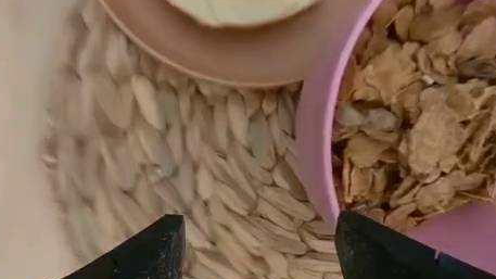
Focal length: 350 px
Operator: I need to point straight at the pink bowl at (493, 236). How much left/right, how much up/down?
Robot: Right by 4.4 in / down by 1.3 in.
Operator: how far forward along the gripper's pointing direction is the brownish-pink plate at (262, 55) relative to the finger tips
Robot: 4.7 in.
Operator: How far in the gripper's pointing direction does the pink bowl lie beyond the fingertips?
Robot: 1.8 in.
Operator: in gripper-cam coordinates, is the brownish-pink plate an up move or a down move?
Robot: Up.
